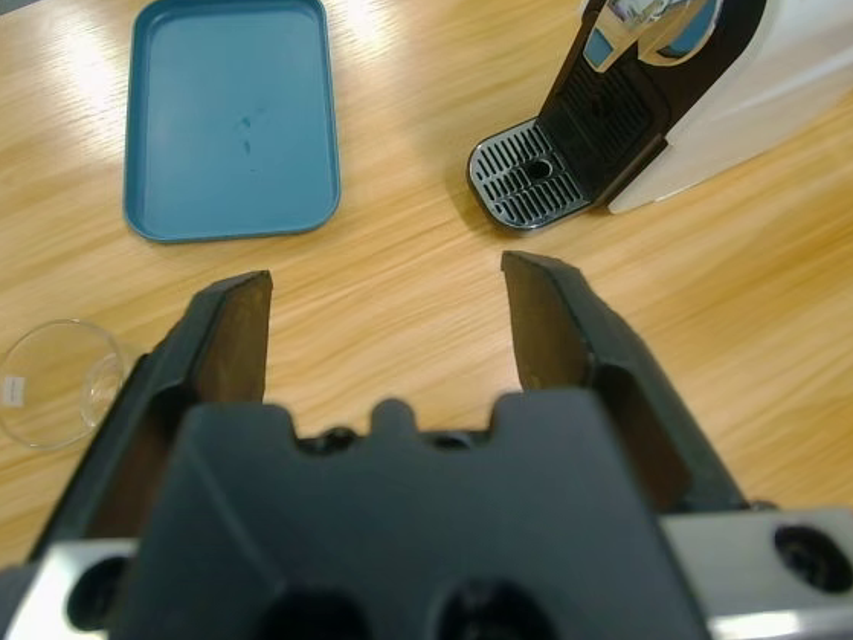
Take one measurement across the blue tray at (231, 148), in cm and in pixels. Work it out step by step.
True span ≈ 16.8 cm
Edges: (128, 121), (332, 107)
Span in pixels = √((332 - 128)² + (121 - 107)²) = 204 px
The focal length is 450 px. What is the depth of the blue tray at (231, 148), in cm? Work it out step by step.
Distance from the camera = focal length × true span / span in pixels = 450 × 16.8 / 204 = 37.1 cm
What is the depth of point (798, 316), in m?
0.341
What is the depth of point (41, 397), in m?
0.324
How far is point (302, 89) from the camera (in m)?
0.386
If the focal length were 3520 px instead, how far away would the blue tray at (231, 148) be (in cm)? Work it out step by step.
Distance from the camera = focal length × true span / span in pixels = 3520 × 16.8 / 204 = 289.9 cm
